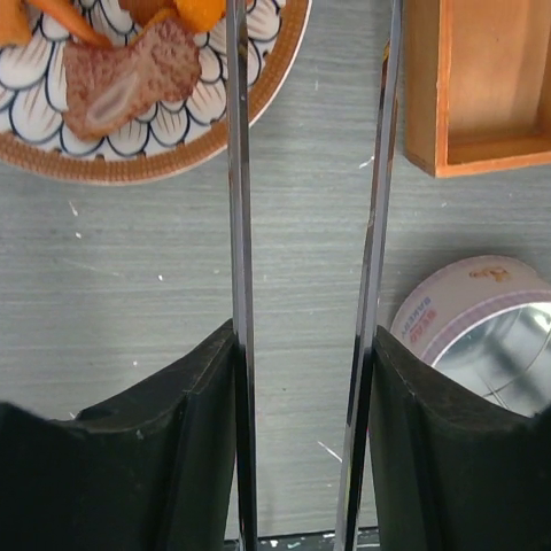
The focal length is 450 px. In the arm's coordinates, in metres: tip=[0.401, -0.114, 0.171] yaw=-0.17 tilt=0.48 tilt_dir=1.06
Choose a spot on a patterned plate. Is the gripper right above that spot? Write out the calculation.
Patterned plate: pixel (4, 94)
Where the gripper would land: (263, 204)
Gap right in the picture ≈ -0.129 m
Gap up in the picture ≈ 0.065 m
Picture right, in the arm's axes = (cos(yaw), sin(yaw)) = (cos(-0.17), sin(-0.17)) = (0.986, -0.169)
Picture up, in the arm's axes = (-sin(yaw), cos(yaw)) = (0.169, 0.986)
Move = gap right × picture right + gap up × picture up = -0.129 × (0.986, -0.169) + 0.065 × (0.169, 0.986) = (-0.116, 0.086) m
New position = tip + move = (0.401, -0.114) + (-0.116, 0.086) = (0.285, -0.028) m
Length of the move = √((-0.116)² + 0.086²) = 0.144 m
Lined up (within 0.02 m)? 0.144 ≥ 0.02, so no
